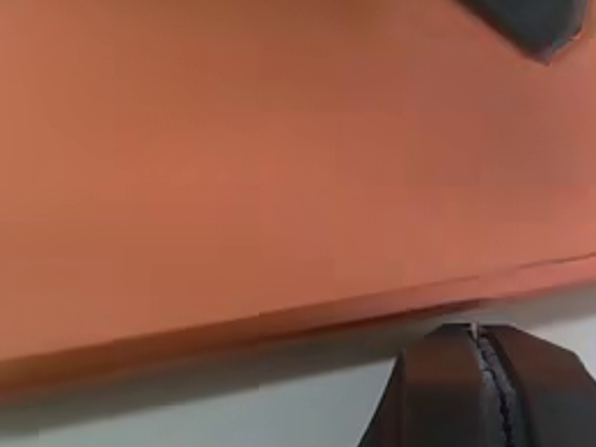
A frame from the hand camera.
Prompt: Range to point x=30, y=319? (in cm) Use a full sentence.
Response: The estimated depth of point x=30, y=319 from the camera is 8.8 cm.

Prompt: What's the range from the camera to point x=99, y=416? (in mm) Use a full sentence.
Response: Point x=99, y=416 is at a depth of 95 mm.

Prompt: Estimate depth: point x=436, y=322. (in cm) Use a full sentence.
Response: Point x=436, y=322 sits 9.9 cm from the camera.

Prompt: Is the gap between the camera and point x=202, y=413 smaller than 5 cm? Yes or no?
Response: No.

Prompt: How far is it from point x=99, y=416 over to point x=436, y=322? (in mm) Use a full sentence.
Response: Point x=436, y=322 lies at a distance from point x=99, y=416 of about 37 mm.

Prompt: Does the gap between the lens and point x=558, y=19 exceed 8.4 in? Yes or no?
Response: No.

